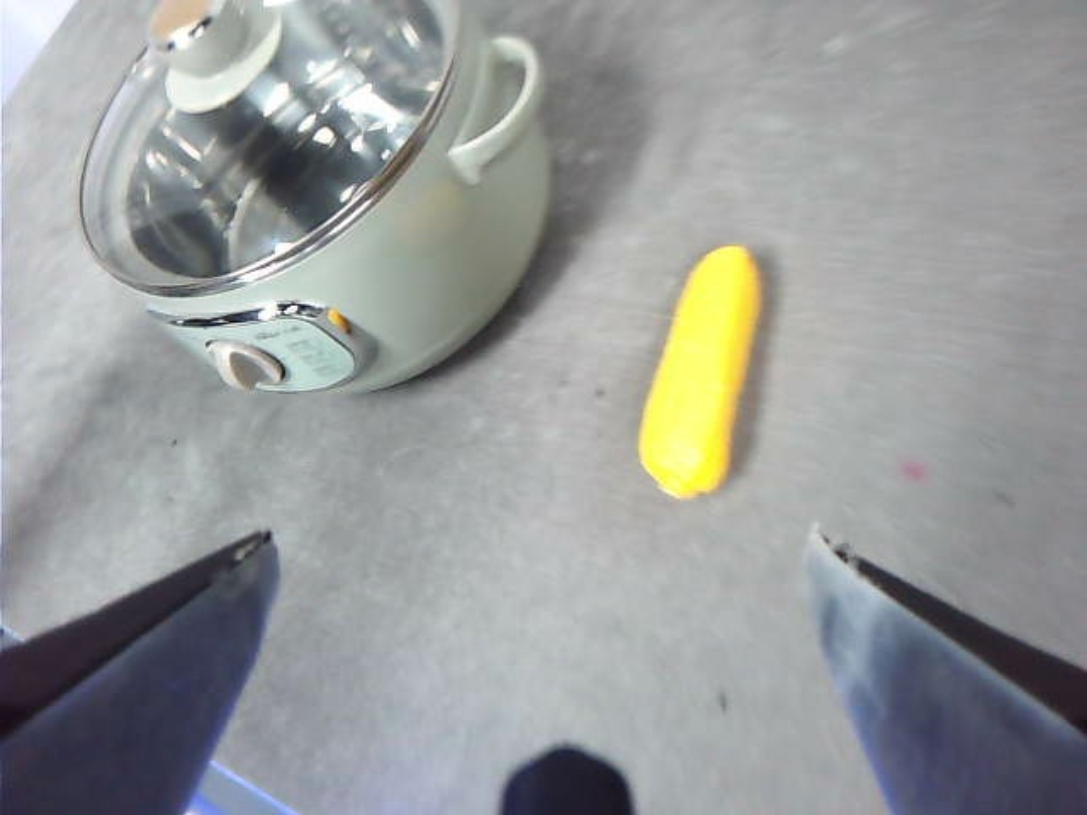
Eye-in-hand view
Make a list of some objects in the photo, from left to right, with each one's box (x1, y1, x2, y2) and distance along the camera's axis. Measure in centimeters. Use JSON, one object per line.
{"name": "light green electric pot", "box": [82, 0, 549, 392], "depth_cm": 50.3}
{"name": "yellow corn cob", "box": [639, 246, 761, 499], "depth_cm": 36.1}

